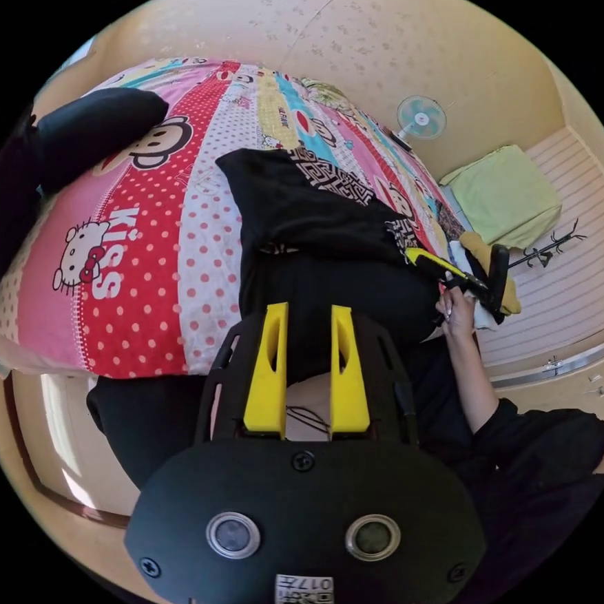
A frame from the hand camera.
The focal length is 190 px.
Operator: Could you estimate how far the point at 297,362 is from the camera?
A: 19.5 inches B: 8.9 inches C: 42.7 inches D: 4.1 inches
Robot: B
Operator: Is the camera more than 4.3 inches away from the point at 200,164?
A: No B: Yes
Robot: B
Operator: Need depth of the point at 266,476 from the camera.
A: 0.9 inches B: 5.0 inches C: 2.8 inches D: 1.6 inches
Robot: D
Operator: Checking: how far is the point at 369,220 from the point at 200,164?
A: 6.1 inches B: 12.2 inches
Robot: B
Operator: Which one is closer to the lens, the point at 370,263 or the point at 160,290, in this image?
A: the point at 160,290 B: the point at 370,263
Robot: A
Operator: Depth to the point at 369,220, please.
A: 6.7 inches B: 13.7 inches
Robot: B
